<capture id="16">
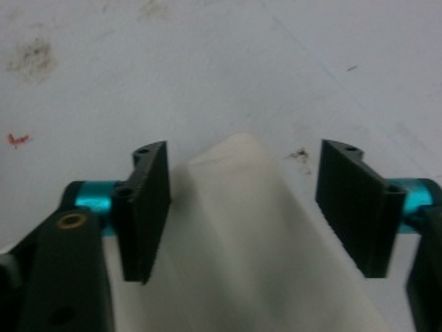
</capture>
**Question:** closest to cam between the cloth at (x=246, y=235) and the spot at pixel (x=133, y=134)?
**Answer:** The cloth at (x=246, y=235)

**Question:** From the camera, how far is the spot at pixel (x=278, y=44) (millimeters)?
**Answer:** 163mm

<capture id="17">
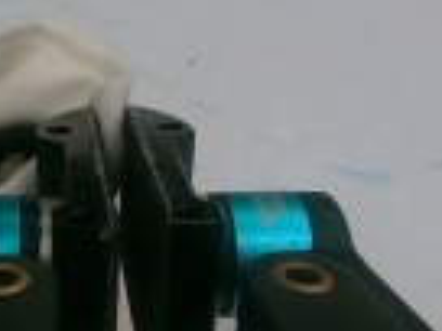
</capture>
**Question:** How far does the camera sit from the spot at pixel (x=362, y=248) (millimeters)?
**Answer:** 176mm

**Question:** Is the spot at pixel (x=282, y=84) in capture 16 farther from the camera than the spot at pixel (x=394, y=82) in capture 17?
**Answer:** No

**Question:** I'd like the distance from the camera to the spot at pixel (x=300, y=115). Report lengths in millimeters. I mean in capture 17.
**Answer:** 200mm

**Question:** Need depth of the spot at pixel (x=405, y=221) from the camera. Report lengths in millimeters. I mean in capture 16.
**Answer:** 73mm

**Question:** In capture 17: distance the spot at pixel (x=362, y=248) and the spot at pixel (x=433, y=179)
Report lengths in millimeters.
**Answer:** 28mm

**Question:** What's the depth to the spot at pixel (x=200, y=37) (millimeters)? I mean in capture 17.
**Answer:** 217mm

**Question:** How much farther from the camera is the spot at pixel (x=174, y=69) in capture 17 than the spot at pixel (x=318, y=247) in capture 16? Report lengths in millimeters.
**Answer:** 91mm

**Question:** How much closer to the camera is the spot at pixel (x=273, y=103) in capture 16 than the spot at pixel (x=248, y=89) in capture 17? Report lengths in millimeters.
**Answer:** 58mm

